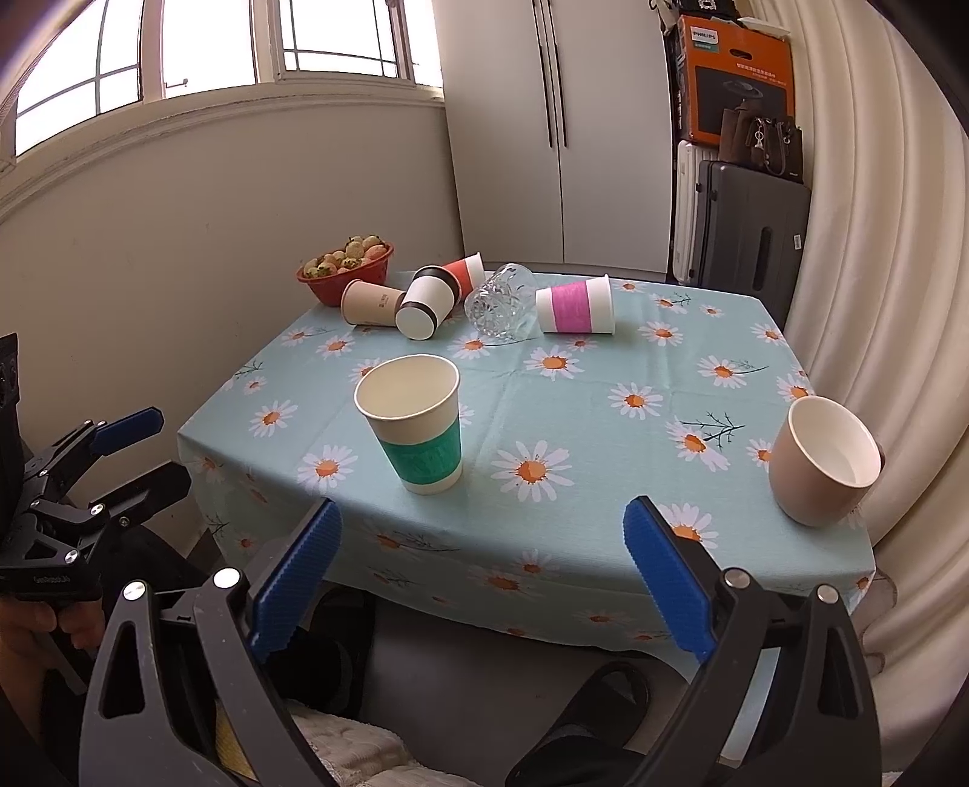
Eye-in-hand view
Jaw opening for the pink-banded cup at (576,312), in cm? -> Roughly 6.3 centimetres
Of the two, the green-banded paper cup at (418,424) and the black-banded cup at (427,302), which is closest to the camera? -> The green-banded paper cup
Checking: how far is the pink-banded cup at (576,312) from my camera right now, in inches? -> Roughly 16.3 inches
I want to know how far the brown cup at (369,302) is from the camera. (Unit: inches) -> Roughly 19.4 inches
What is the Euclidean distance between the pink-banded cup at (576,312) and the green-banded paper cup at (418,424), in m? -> Roughly 0.264 metres
